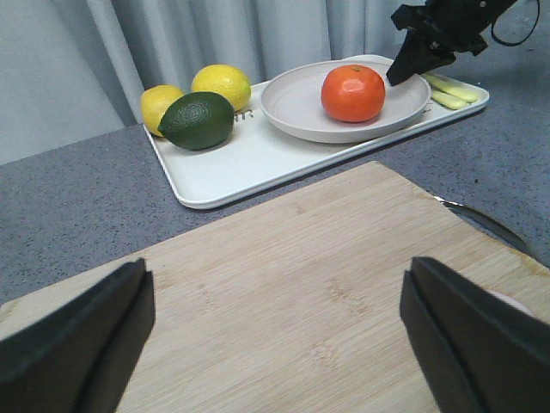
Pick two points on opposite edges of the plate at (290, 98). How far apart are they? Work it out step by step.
Physical size ≈ 19.7 cm
Opposite edges: (260, 105), (430, 98)
Size in pixels = √((430 − 260)² + (105 − 98)²) = 170 px
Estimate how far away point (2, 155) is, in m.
0.540
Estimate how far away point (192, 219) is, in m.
0.386
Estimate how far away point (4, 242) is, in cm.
39.6
